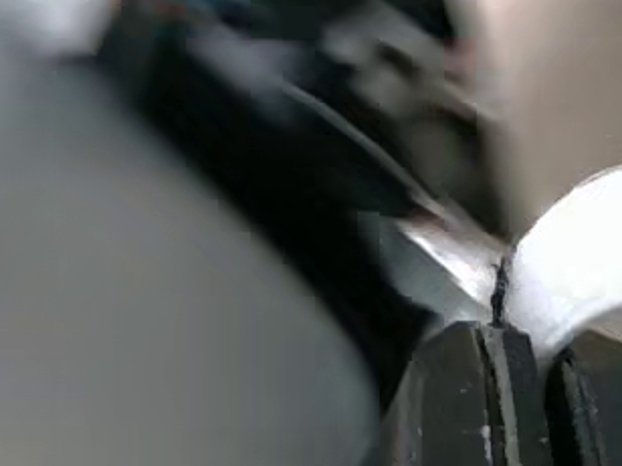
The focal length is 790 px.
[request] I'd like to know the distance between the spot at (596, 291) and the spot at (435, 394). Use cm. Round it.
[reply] 2 cm
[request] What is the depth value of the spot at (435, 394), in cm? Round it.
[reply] 7 cm
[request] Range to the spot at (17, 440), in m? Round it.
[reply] 0.19 m
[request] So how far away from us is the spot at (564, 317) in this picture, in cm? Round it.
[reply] 8 cm
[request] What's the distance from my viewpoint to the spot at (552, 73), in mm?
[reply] 303 mm
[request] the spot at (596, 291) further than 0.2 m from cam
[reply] no
